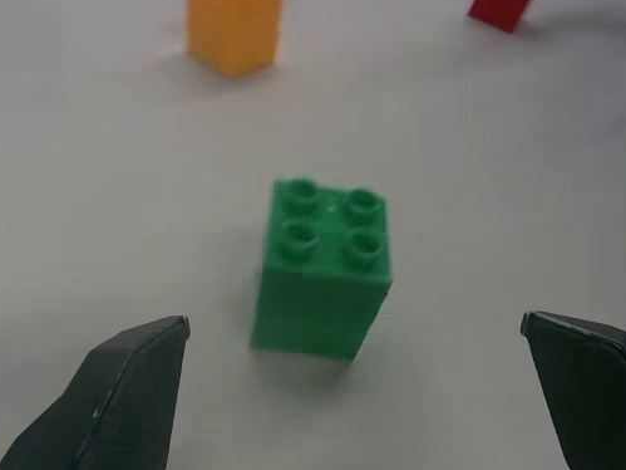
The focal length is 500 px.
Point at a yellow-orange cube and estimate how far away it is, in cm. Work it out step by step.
Position in the image: (233, 25)
Endpoints: (188, 34), (277, 34)
Apparent size = 277 − 188 = 89 px
Actual size ≈ 3.9 cm
Distance = focal length × actual size / apparent size = 500 × 3.9 / 89 = 21.9 cm
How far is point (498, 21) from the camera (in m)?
0.283
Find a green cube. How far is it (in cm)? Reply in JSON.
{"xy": [325, 280], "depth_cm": 11.5}
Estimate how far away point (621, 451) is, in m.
0.072
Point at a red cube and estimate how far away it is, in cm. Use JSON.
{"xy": [498, 9], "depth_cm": 28.2}
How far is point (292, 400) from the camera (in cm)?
12.7
